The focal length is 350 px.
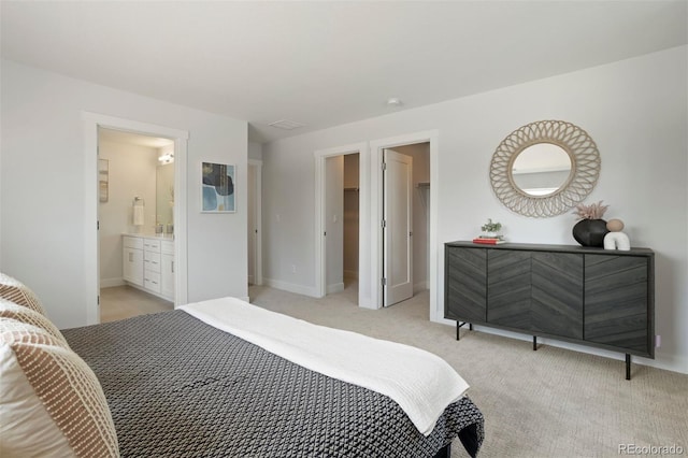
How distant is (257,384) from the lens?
1.18 m

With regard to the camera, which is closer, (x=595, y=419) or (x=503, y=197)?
(x=595, y=419)

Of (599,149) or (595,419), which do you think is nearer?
(595,419)

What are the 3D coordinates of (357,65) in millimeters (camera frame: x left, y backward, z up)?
(-110, -2871, 1339)

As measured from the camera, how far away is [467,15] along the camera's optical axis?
7.19 feet

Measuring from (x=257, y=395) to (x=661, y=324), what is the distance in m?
3.12

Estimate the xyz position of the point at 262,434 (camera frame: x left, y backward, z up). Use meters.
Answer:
(0.21, -0.91, -0.53)

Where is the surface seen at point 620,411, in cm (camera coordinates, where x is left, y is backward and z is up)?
(-162, -206, -107)

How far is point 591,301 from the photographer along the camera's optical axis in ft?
8.48

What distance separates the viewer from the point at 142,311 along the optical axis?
4.29 m

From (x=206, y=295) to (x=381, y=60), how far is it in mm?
3211

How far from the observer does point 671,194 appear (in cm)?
264

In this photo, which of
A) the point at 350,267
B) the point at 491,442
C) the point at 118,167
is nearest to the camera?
the point at 491,442

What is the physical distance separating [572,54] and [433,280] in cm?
237

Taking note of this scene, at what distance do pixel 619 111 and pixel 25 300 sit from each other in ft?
12.8

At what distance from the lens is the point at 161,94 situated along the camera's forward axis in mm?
3568

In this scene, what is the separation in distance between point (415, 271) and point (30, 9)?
16.3 feet

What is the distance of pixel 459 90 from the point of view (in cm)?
346

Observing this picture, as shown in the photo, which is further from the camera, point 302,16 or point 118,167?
point 118,167

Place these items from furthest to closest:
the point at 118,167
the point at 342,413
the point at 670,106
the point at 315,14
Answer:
the point at 118,167
the point at 670,106
the point at 315,14
the point at 342,413

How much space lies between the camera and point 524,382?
2432 millimetres

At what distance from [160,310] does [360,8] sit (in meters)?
3.95

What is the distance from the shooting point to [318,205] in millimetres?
5082
